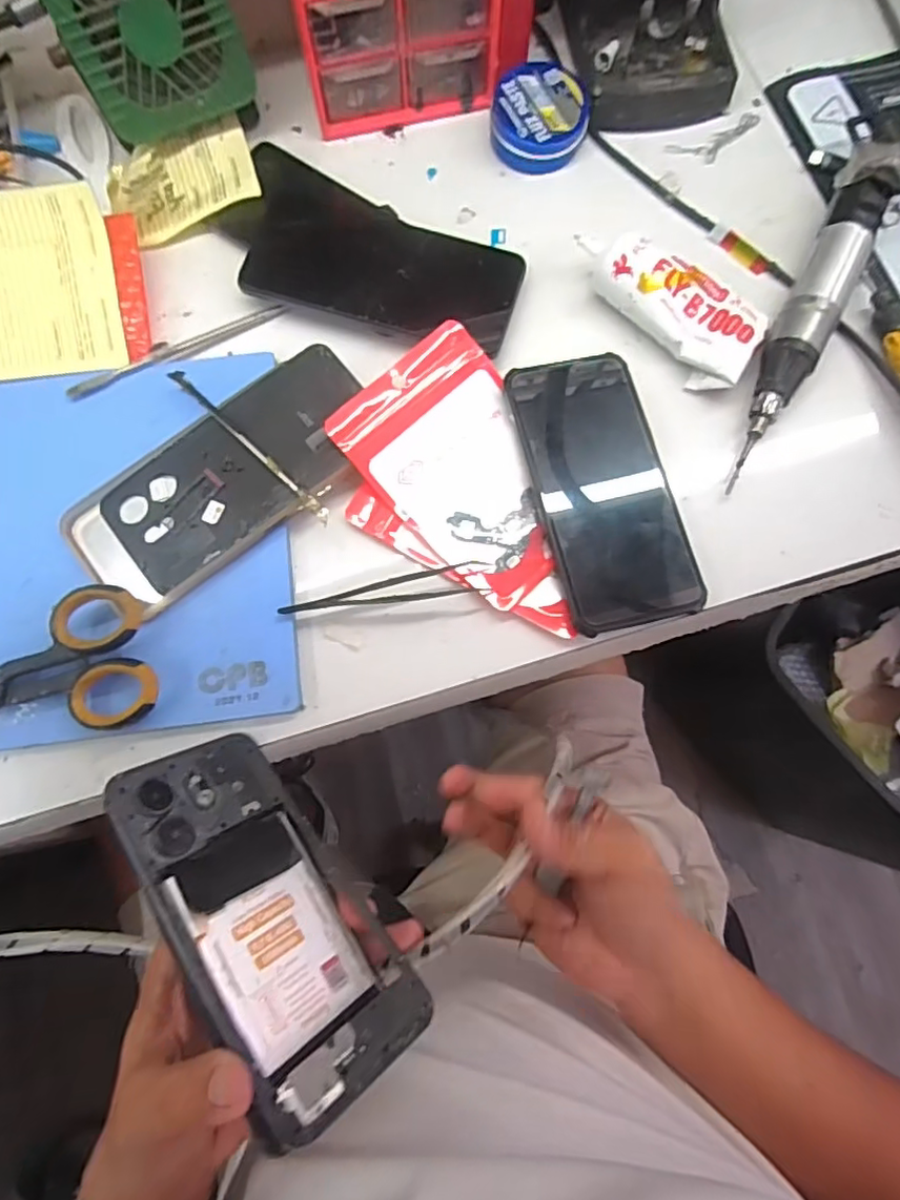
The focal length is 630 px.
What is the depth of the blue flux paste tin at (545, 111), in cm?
42.2
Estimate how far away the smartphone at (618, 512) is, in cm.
35.9
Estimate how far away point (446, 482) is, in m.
0.353
